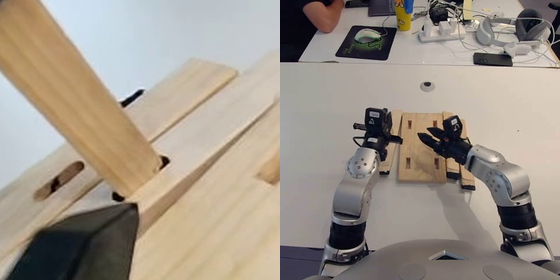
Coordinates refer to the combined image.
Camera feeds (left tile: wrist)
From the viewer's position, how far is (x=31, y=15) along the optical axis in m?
0.151

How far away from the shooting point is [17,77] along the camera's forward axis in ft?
0.510

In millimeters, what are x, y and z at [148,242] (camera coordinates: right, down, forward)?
(3, 38, 159)

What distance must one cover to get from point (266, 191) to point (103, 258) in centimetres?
9.1

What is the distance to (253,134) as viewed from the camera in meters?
0.180

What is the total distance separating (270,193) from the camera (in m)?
0.151

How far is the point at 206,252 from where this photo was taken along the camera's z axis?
0.471 feet

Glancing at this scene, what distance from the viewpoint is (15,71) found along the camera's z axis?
6.06 inches

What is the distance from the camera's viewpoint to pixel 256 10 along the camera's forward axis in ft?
1.047

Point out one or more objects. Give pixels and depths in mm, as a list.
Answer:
- thin wooden crossbar [54, 74]: 161 mm

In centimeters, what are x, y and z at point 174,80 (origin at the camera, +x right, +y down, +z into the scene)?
(2.0, -3.3, 25.0)

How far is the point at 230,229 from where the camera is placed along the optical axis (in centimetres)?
14.6
